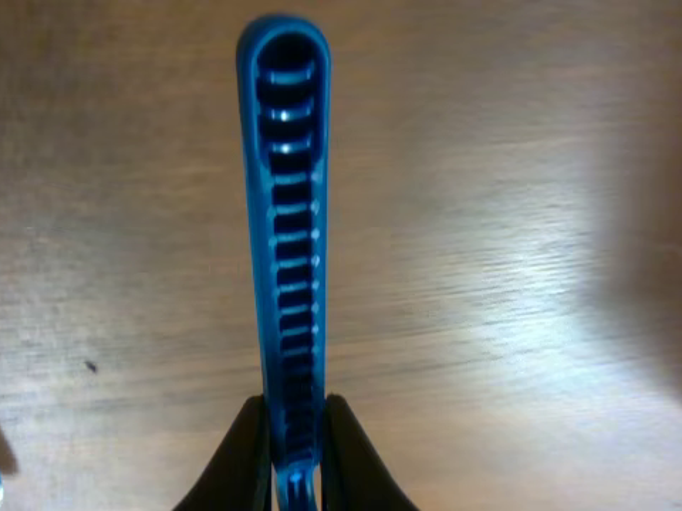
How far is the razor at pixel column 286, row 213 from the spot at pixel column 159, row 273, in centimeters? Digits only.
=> 8.4
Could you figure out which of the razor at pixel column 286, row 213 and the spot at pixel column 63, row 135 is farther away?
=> spot at pixel column 63, row 135
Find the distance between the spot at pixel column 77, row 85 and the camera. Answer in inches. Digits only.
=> 4.2
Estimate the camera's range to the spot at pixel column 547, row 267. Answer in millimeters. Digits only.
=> 154
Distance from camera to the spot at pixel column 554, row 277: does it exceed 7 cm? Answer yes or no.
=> yes
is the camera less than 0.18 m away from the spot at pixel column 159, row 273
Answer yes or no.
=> yes
